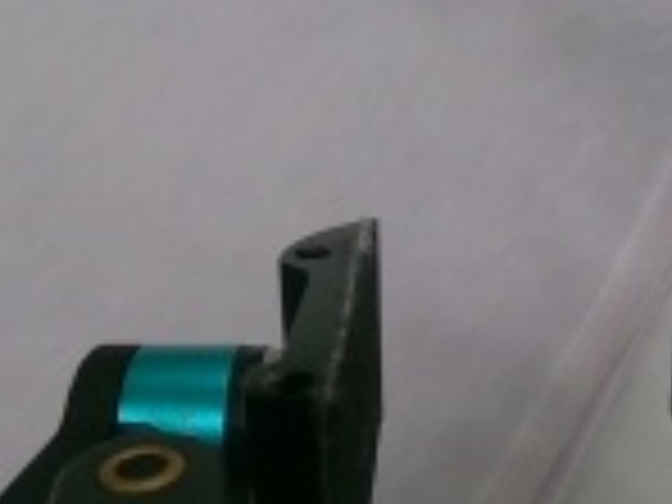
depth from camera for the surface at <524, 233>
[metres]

0.157 metres

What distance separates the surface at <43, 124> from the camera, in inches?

7.7 inches

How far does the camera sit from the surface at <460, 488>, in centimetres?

13.5 centimetres

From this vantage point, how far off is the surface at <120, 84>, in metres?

0.196 metres

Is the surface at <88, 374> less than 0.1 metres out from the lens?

yes

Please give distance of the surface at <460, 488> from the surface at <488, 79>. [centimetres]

7.8 centimetres

